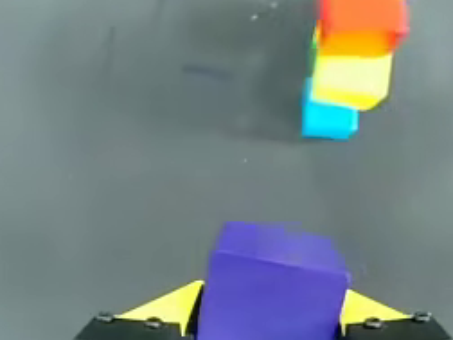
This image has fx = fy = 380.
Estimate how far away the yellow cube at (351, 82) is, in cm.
16.5
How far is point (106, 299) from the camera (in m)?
0.24
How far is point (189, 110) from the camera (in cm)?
25.1
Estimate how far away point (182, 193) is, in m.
0.24
